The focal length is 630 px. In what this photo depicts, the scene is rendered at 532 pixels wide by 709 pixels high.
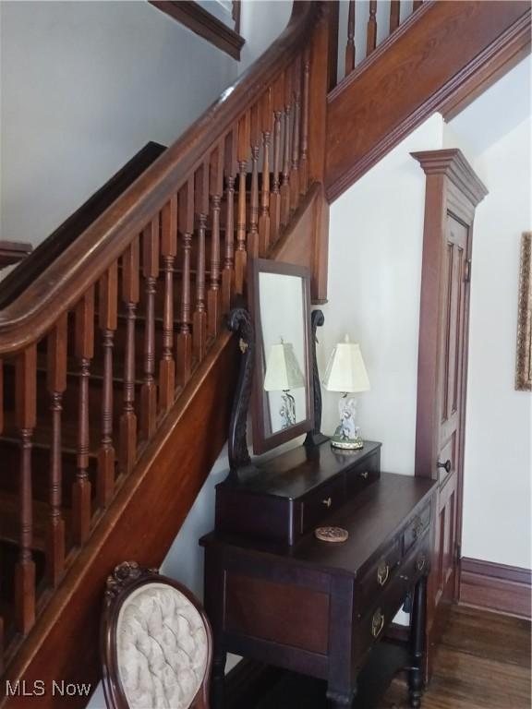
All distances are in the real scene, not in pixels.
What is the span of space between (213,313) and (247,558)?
0.79 meters

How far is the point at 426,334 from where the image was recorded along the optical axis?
8.82 ft

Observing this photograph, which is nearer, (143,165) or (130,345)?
(130,345)

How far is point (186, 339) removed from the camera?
1989 millimetres

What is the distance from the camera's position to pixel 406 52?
108 inches

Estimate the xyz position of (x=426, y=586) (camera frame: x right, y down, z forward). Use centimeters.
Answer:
(67, 97, 265)

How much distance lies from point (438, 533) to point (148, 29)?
2899 mm

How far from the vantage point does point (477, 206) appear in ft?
11.4

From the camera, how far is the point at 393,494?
245 cm

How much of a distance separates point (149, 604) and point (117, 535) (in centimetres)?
21

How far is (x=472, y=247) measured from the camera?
3508mm

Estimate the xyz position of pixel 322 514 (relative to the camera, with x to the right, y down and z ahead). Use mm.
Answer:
(192, 541, 2139)

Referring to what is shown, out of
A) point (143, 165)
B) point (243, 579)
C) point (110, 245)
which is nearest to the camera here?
point (110, 245)

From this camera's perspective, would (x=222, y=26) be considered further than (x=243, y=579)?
Yes

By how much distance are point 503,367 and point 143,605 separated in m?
2.55

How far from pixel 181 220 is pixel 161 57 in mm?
1870

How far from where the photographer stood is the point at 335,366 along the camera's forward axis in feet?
8.39

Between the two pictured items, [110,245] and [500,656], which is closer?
[110,245]

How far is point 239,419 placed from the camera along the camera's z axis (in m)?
2.07

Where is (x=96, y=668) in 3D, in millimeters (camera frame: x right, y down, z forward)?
(-456, 846, 1706)

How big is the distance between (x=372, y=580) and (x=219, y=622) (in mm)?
511

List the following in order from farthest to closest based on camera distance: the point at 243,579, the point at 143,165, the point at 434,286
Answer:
1. the point at 143,165
2. the point at 434,286
3. the point at 243,579

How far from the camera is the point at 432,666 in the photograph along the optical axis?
289cm
